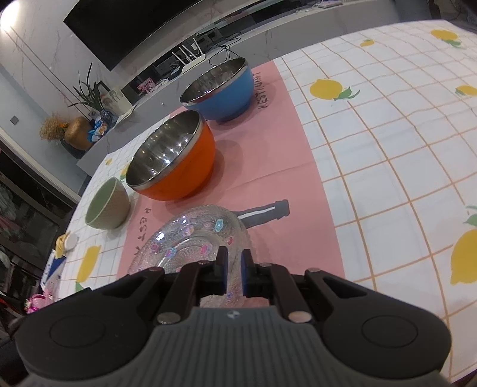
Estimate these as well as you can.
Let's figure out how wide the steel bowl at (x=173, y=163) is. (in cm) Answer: I'd say 10.6 centimetres.
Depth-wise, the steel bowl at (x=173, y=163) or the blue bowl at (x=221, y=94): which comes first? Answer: Going with the steel bowl.
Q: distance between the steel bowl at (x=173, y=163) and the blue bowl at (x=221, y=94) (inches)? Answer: I'd say 5.3 inches.
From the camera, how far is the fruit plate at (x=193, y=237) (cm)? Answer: Approximately 20.2 centimetres.
